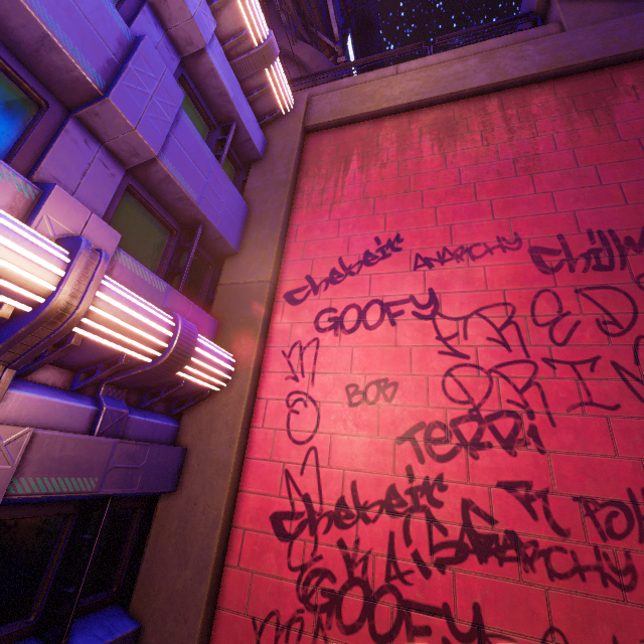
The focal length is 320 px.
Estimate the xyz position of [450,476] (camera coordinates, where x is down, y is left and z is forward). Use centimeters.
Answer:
(215, -179, 449)

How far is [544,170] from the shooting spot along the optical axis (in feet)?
20.1

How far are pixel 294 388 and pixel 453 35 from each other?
1151cm

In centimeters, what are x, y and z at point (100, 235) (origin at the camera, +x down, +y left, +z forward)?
(-106, 274, 398)

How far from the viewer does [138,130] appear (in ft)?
14.9

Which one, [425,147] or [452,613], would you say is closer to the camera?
[452,613]

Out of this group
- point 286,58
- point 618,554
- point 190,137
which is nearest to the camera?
point 618,554

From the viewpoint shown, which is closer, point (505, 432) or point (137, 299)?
point (137, 299)

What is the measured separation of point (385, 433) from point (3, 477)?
4.43 metres

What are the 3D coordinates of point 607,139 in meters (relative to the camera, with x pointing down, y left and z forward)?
(-3.41, -5.33, 6.01)

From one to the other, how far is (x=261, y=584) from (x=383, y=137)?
9163 millimetres

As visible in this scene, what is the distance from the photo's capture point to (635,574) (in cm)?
359

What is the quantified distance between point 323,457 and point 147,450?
2.62 metres

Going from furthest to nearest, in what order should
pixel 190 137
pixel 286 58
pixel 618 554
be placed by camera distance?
1. pixel 286 58
2. pixel 190 137
3. pixel 618 554

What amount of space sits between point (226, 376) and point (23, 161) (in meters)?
3.90

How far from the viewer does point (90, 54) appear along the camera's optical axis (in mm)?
4055

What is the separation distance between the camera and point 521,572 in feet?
12.7

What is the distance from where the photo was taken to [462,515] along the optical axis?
4262 mm

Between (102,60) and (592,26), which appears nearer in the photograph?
(102,60)

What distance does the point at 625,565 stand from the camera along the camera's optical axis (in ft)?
11.9

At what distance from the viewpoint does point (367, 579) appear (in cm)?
427

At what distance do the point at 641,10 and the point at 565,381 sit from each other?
9.45 metres

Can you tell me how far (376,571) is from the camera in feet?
14.0
